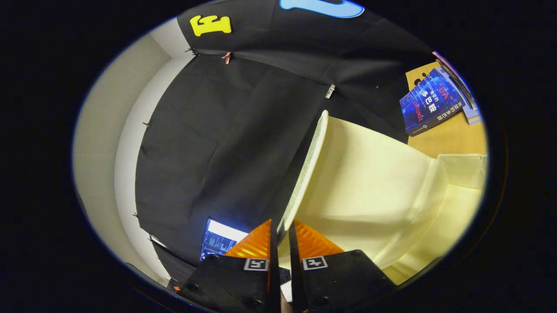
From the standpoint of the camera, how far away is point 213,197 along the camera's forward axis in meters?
0.686

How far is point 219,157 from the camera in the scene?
0.687 metres

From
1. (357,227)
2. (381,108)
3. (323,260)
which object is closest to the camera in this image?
(323,260)

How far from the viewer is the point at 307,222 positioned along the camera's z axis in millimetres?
155

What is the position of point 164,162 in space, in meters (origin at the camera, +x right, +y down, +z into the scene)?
(-0.761, 0.004, 0.686)

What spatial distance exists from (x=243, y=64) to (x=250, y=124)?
0.533 m

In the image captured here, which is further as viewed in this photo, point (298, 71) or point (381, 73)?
point (298, 71)

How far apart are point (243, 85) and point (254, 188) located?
2.202 feet

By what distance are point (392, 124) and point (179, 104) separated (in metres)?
1.404

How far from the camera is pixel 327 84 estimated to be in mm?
706

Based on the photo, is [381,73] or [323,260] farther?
[381,73]

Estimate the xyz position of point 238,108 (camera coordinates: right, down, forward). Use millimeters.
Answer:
(-240, -332, 697)

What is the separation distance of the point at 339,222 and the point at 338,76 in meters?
0.843

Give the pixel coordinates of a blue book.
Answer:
(431,106)

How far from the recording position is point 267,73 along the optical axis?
27.81 inches

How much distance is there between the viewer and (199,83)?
703 mm

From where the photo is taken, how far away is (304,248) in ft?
0.282

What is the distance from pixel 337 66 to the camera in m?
0.573
